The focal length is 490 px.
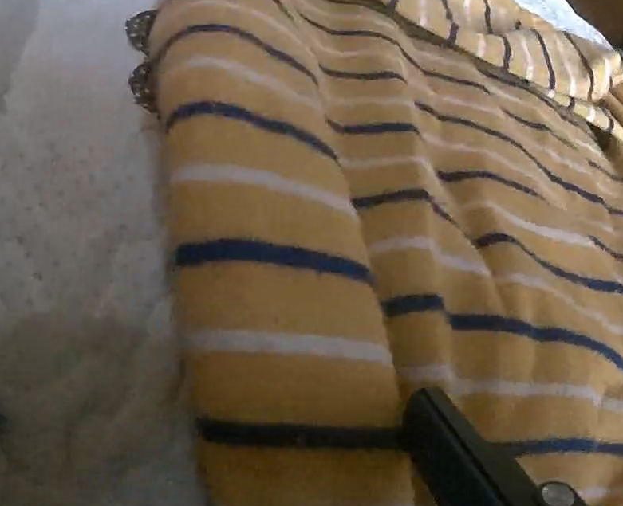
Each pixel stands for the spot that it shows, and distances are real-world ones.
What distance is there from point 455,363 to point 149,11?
0.18 m

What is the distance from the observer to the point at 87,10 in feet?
0.56

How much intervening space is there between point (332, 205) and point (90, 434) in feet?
0.28

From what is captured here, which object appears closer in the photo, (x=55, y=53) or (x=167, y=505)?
(x=167, y=505)

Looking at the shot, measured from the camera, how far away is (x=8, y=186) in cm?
11.3

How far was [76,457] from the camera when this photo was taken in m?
0.09

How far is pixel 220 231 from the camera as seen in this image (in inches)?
4.52

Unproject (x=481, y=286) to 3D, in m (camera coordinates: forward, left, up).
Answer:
(0.154, -0.056, -0.011)

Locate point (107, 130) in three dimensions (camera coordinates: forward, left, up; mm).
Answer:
(138, 62, 39)

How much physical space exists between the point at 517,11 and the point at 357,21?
0.907 feet

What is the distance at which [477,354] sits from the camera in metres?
0.14

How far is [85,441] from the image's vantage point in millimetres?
97

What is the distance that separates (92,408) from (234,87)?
3.81 inches

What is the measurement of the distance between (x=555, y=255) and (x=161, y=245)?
166mm

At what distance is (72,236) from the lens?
11.5 centimetres

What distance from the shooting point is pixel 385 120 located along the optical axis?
0.624 ft

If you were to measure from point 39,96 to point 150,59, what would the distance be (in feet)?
0.15

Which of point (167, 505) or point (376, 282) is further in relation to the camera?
point (376, 282)

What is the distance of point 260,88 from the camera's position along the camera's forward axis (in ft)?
0.46

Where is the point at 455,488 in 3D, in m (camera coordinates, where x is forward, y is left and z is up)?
(0.088, -0.031, -0.046)

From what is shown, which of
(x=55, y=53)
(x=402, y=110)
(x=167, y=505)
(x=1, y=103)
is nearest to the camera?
(x=167, y=505)

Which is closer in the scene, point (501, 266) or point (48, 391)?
point (48, 391)

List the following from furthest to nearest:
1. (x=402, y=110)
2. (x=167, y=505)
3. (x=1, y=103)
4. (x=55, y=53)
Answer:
1. (x=402, y=110)
2. (x=55, y=53)
3. (x=1, y=103)
4. (x=167, y=505)
